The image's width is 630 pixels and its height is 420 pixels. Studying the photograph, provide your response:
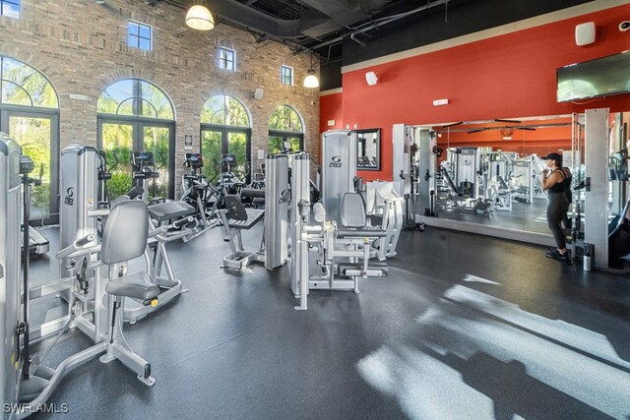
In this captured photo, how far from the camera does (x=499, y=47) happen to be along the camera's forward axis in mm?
6746

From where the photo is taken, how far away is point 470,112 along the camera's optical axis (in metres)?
7.25

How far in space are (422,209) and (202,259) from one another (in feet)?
16.9

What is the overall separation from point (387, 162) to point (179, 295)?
20.9 ft

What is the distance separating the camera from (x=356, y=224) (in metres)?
4.02

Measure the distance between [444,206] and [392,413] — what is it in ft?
22.6

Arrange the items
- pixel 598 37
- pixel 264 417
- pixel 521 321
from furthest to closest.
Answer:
1. pixel 598 37
2. pixel 521 321
3. pixel 264 417

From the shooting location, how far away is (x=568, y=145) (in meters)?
6.07

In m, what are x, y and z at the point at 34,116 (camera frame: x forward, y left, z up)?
(6.95, 5.35, 1.79)

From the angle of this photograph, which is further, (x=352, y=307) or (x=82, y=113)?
(x=82, y=113)

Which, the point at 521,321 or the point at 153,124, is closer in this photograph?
the point at 521,321

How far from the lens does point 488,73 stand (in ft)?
22.7

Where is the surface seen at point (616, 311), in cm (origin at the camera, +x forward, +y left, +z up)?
(337, -280, -94)

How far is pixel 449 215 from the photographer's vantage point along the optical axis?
26.5 feet

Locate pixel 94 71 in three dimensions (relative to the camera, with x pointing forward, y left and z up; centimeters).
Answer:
(751, 457, 287)

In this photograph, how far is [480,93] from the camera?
7.04 m

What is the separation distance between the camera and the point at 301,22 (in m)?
8.18

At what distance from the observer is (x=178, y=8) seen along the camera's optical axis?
28.6 ft

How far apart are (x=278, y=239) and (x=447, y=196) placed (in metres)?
5.20

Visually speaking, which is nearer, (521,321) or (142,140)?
(521,321)

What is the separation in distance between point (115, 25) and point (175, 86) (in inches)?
65.3

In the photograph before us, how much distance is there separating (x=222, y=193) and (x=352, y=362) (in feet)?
20.9

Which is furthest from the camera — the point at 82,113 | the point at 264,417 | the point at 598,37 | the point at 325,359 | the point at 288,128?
the point at 288,128
